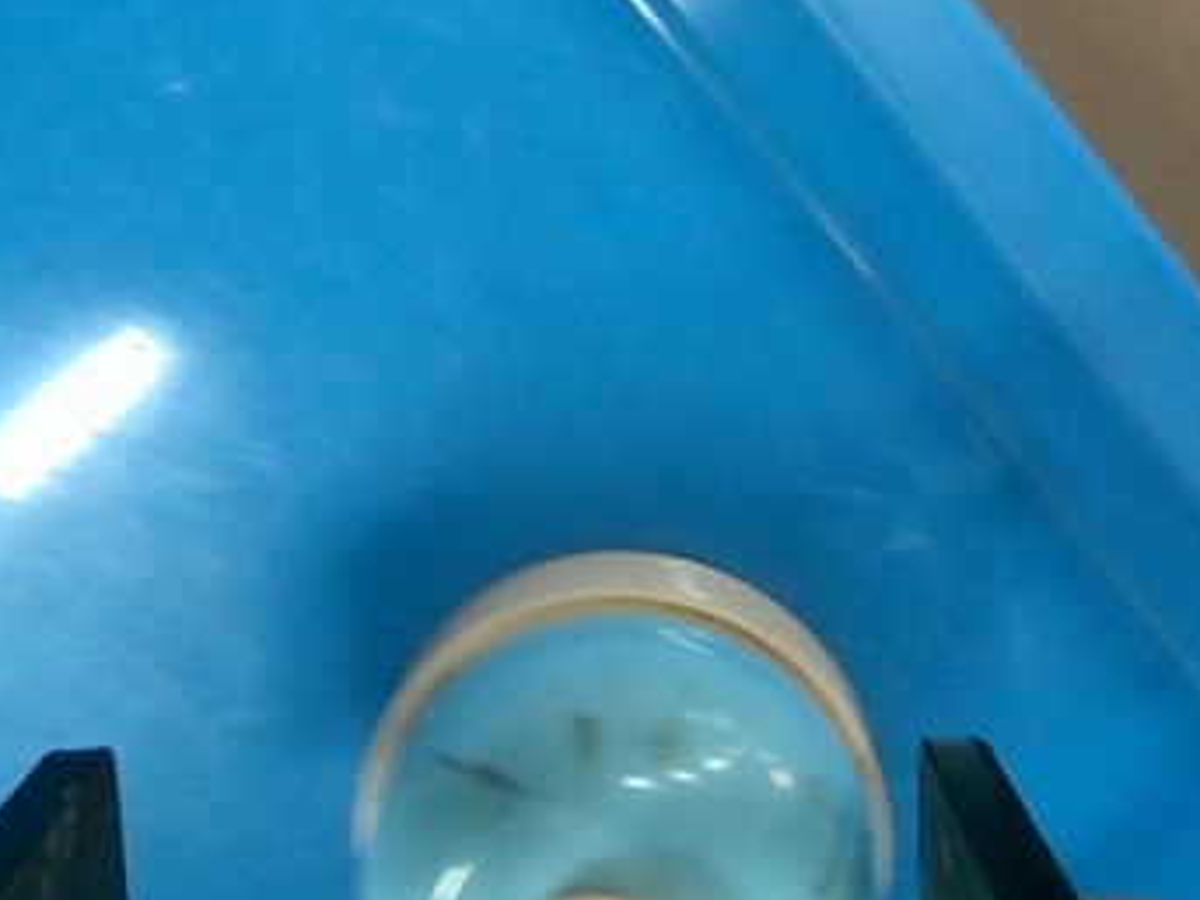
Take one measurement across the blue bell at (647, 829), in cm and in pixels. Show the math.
True span ≈ 5.9 cm
Edges: (355, 829), (890, 829)
Span in pixels = 890 − 355 = 535 px
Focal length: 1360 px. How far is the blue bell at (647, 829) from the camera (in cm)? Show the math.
Depth = focal length × true span ÷ span in pixels = 1360 × 5.9 ÷ 535 = 15.0 cm
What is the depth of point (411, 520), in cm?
17.5
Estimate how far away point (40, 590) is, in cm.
17.9
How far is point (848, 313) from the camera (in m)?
0.169
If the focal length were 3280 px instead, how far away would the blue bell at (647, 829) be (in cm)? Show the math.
Depth = focal length × true span ÷ span in pixels = 3280 × 5.9 ÷ 535 = 36.2 cm
